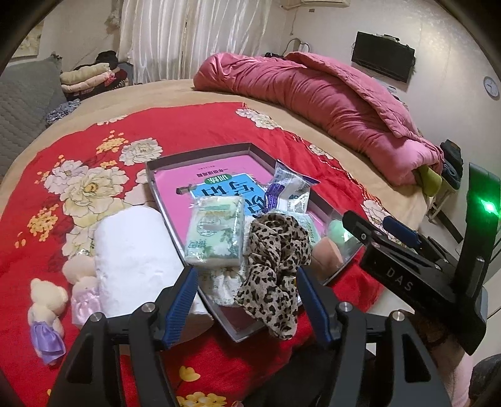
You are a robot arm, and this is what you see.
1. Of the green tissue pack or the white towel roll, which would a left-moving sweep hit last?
The white towel roll.
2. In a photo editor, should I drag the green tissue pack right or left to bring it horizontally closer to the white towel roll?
Left.
